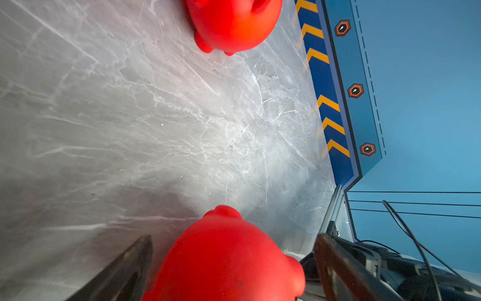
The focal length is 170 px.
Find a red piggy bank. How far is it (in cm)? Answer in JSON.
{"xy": [234, 24], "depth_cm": 16.9}
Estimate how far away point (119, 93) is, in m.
0.142
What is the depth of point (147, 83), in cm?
16.0
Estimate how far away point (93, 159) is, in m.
0.123
